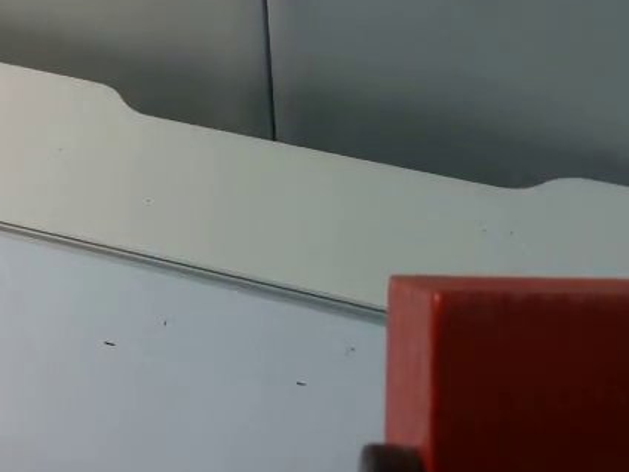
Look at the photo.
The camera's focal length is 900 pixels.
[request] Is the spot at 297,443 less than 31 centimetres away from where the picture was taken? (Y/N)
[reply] N.
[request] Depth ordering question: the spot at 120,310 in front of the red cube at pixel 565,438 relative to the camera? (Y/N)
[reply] N.
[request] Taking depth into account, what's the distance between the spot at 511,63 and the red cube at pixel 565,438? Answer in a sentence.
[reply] The vector from the spot at 511,63 to the red cube at pixel 565,438 has a length of 656 millimetres.
